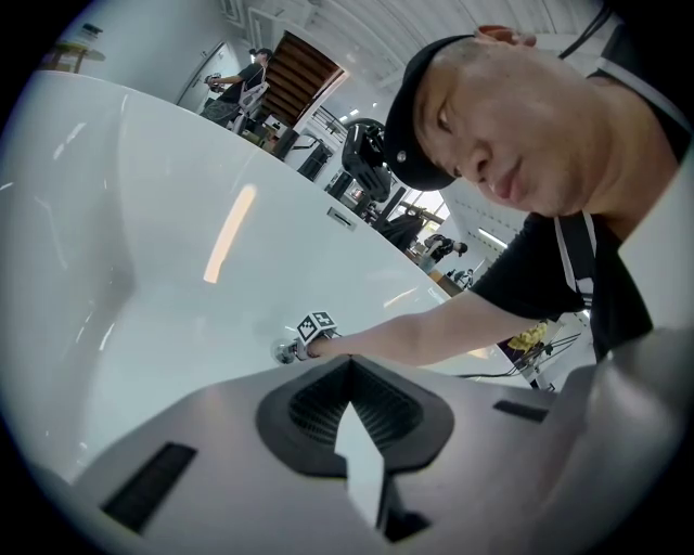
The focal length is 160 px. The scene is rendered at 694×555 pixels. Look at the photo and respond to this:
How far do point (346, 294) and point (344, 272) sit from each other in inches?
3.71

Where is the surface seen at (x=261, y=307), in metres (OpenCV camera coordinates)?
(-0.276, 0.111, 0.490)

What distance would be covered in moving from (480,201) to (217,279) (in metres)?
4.606

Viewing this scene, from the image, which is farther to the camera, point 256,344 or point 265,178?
point 256,344

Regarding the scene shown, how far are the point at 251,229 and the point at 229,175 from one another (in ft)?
0.491

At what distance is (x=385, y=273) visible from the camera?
2.216 ft

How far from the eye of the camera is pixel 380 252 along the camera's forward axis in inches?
24.09

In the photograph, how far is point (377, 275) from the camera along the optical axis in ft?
2.170

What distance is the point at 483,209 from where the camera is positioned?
3.107m

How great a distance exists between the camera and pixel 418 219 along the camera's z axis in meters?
1.658

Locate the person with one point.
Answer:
(541, 270)

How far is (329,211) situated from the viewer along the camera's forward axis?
0.464 meters

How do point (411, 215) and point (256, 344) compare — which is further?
point (411, 215)

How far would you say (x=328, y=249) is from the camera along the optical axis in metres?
0.519

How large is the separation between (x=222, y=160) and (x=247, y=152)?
64 millimetres

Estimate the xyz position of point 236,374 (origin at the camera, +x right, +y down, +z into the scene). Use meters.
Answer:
(-0.379, 0.349, 0.447)

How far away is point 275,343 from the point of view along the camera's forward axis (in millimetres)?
523

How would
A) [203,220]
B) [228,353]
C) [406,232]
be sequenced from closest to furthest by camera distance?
[203,220], [228,353], [406,232]
